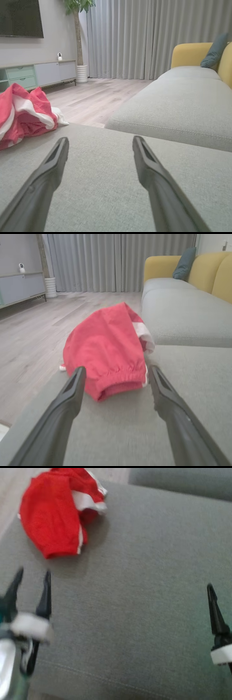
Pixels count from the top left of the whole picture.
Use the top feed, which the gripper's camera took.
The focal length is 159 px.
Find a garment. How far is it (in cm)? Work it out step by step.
Location: (12, 122)
Edges: (3, 92), (21, 140)
Size in pixels = sqrt((21 - 3)^2 + (140 - 92)^2) = 51 px
Physical size: about 12.5 cm
Distance from the camera = focal length * physical size / size in pixels = 159 * 12.5 / 51 = 39.0 cm
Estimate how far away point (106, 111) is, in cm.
175.6
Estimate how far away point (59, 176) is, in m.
0.086
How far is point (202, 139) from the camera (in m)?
0.491
